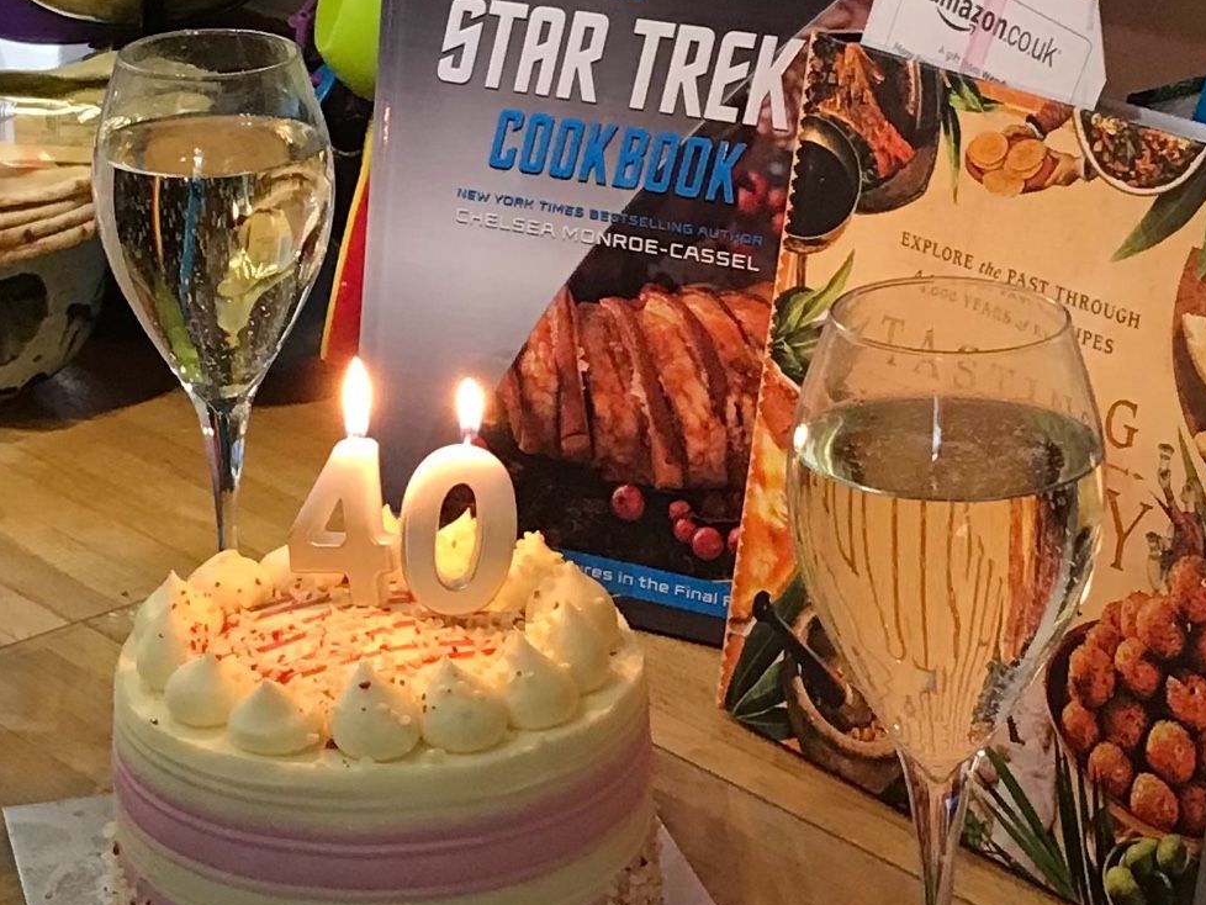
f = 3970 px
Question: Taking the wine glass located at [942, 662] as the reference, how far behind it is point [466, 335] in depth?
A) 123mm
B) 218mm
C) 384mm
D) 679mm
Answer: C

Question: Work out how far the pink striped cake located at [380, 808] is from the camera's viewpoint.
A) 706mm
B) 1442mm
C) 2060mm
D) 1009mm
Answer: D

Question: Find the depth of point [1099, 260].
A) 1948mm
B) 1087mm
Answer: B

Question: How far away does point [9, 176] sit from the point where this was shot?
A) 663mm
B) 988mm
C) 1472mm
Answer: C

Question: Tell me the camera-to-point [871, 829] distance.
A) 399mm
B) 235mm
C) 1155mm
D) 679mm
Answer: C

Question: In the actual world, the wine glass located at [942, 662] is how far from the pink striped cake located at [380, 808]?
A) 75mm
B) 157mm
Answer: B

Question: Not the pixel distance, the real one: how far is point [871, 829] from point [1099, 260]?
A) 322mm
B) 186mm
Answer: B

